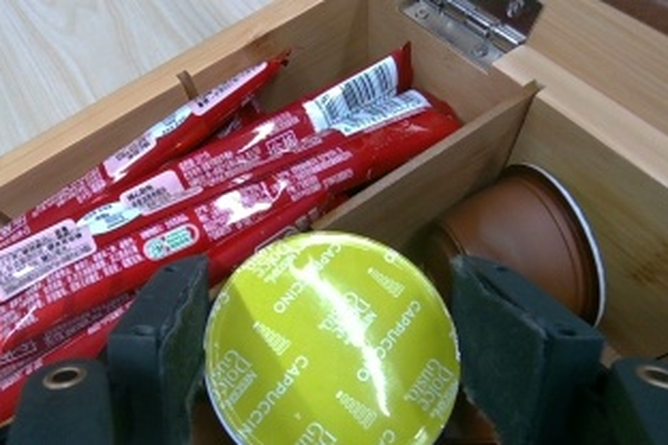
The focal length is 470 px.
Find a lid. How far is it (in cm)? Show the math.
Location: (330, 341)
Edges: (208, 358), (457, 358)
Apparent size = 457 - 208 = 249 px
Real size: about 4.4 cm
Depth = focal length * real size / apparent size = 470 * 4.4 / 249 = 8.3 cm
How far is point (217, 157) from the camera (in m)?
0.132
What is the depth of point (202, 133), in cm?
13.2
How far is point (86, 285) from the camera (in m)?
0.107
